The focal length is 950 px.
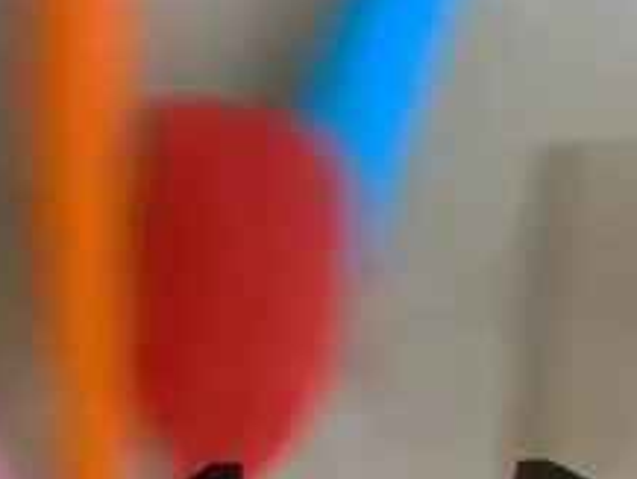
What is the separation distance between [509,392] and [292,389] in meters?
0.054

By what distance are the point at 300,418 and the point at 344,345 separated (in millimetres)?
23

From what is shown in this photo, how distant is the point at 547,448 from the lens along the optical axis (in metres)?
0.201

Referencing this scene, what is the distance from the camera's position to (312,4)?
0.177 metres

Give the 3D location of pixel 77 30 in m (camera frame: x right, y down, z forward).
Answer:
(-0.039, -0.033, 0.159)

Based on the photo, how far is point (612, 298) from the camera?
0.201m

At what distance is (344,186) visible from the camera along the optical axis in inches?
6.52

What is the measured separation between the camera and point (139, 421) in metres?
0.170

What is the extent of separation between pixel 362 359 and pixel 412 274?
0.019m

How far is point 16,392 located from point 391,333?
0.072m

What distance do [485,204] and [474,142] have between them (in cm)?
1.2

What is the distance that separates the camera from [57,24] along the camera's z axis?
159 millimetres

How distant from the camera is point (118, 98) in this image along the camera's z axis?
0.164m

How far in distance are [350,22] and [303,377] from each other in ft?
0.205

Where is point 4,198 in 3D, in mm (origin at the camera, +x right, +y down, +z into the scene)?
(-54, -7, 165)

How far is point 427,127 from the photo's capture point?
0.607 feet

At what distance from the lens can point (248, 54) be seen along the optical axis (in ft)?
0.571

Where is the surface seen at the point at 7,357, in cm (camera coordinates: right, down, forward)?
(-5.5, 2.1, 16.8)
